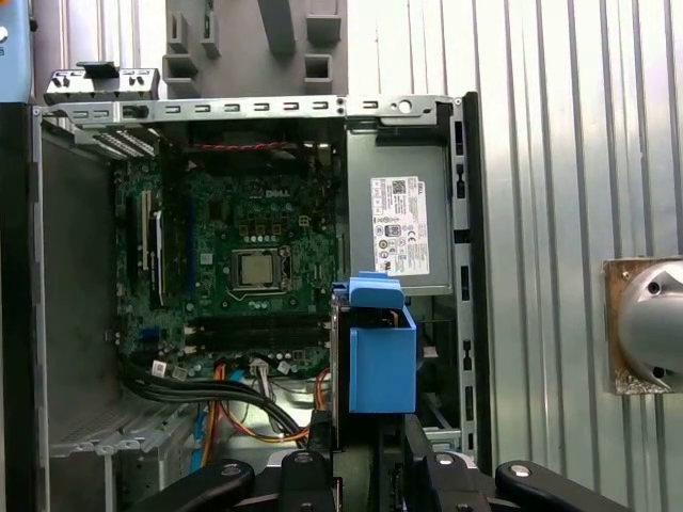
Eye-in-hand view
camera to the disk at (380,363) distance pls
Roughly is fine. Tell me briefly.
About 0.12 m from the camera.
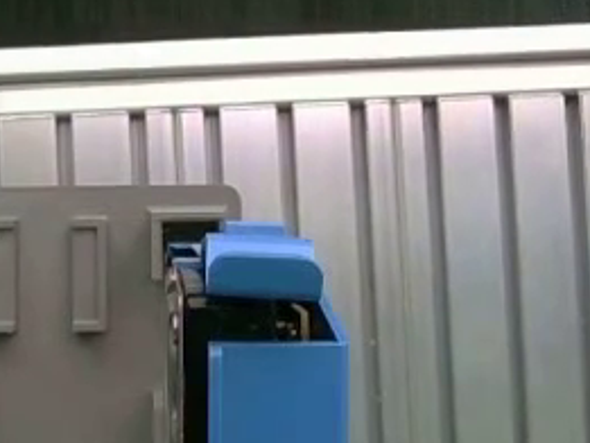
camera to the grey slotted holder plate at (30,371) distance pls
Roughly is fine. Tell me briefly.
About 0.46 m from the camera.
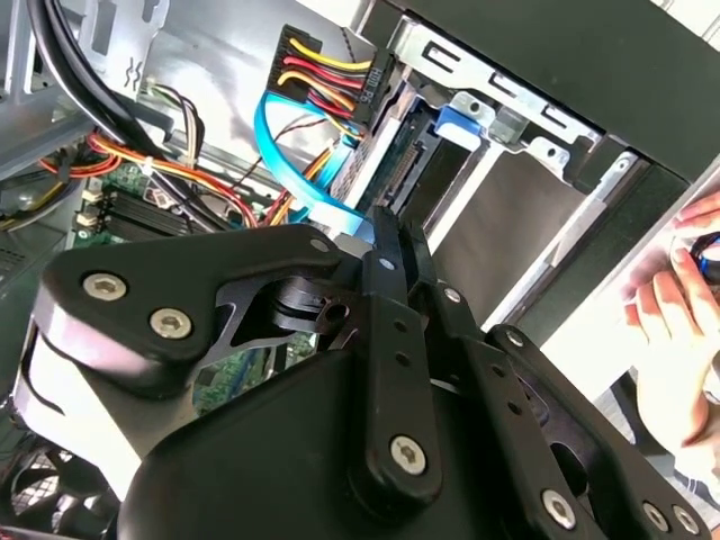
camera to the point at (554,44) distance pls
Roughly is fine. Tell me briefly.
About 0.13 m from the camera.
